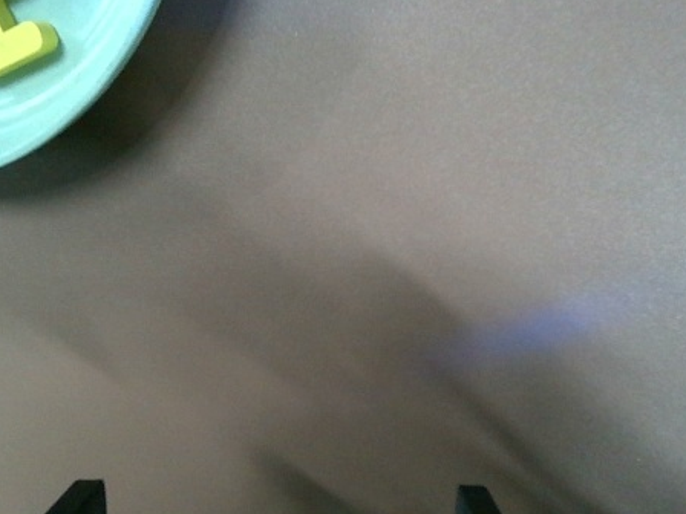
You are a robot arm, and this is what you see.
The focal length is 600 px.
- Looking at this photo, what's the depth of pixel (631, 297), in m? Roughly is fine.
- 0.18 m.
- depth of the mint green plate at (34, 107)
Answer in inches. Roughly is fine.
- 7 in.
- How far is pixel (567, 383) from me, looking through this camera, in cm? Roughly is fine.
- 18 cm.
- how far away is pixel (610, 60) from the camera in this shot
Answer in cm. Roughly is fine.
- 16 cm.
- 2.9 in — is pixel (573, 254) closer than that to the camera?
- No.
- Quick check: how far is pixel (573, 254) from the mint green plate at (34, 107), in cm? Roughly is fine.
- 17 cm.
